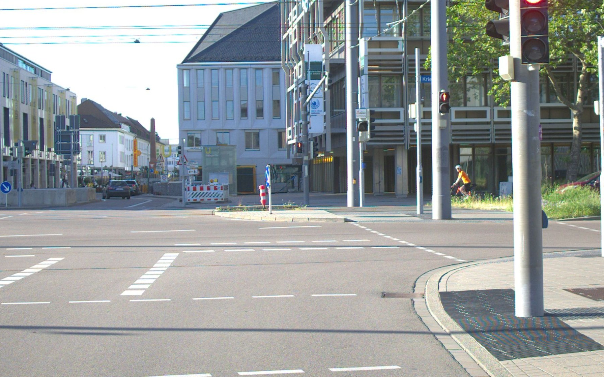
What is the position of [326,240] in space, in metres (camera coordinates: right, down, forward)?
(0.50, 1.05, 23.44)

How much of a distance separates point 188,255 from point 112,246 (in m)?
2.85

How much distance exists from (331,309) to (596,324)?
289 cm

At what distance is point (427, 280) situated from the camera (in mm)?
15342

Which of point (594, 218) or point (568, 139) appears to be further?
point (568, 139)

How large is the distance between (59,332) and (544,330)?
4487 millimetres

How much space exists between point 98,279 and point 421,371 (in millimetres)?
8103

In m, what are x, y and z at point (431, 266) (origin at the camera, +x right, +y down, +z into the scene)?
(1.97, 1.18, 17.61)

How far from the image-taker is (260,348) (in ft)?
31.7

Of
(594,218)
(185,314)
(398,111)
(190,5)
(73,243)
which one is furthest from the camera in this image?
(398,111)

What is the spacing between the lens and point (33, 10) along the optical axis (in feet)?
120

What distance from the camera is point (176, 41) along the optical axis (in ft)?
122

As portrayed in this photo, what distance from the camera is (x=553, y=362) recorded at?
891cm

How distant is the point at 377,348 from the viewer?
382 inches

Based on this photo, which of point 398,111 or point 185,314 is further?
point 398,111

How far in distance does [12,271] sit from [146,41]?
20.5m

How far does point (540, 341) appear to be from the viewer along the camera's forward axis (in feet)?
33.0

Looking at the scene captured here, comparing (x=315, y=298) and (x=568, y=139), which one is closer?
(x=315, y=298)

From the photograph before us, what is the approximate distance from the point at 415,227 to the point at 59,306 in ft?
48.5

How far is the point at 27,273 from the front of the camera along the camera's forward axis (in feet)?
54.8

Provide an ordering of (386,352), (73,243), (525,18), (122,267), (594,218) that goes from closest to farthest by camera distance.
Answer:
(386,352), (122,267), (73,243), (594,218), (525,18)

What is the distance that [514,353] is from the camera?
30.5 feet

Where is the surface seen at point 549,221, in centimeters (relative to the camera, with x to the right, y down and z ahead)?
(609, 81, 2844)
